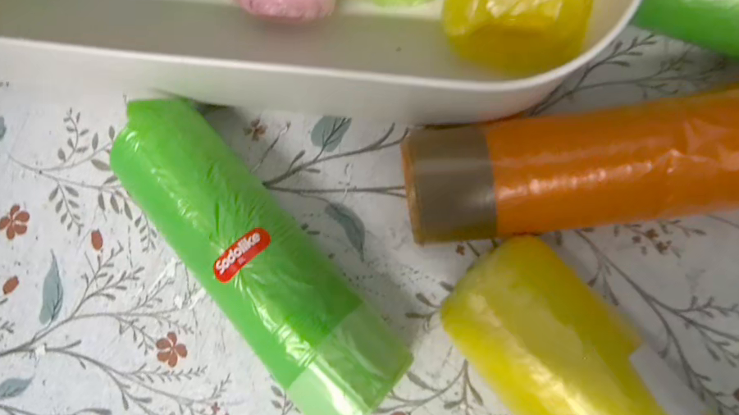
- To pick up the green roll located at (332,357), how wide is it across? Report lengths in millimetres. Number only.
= 44
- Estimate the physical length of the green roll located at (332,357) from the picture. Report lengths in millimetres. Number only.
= 144
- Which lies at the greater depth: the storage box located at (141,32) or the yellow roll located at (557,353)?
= storage box
